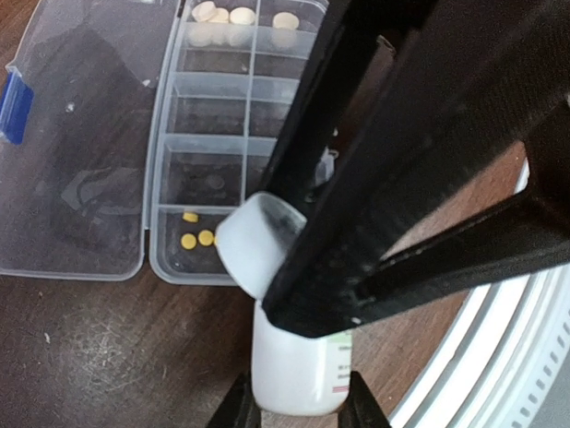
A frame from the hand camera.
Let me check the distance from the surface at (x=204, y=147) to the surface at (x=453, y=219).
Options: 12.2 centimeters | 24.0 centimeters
12.2 centimeters

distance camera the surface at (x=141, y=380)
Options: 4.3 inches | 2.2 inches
4.3 inches

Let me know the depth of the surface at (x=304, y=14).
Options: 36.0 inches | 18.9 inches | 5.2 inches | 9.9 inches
5.2 inches

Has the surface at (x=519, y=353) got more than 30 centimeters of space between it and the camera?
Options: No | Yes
No

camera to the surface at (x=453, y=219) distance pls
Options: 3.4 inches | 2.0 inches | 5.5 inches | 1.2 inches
5.5 inches

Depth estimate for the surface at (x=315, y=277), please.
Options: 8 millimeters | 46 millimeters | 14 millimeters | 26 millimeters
46 millimeters

